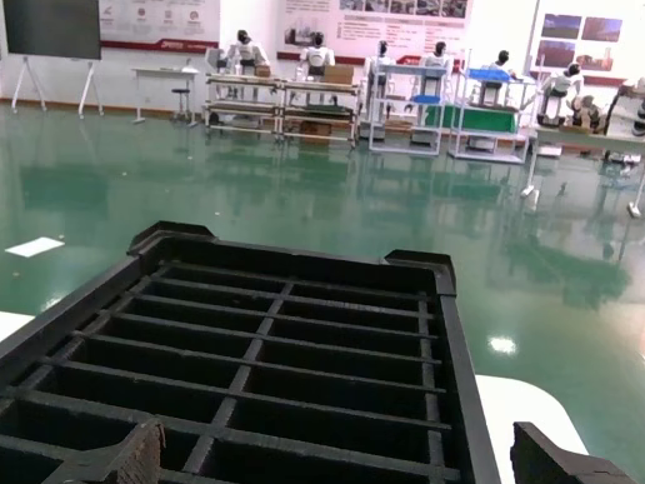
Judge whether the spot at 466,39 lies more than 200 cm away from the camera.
Yes

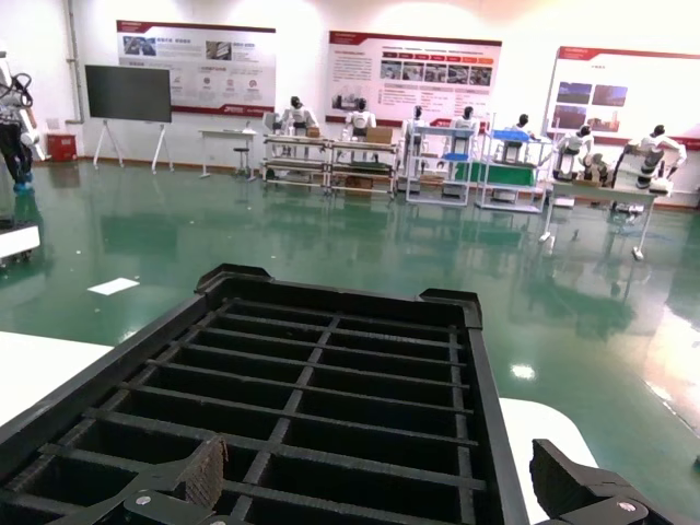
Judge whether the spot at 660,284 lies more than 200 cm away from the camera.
Yes

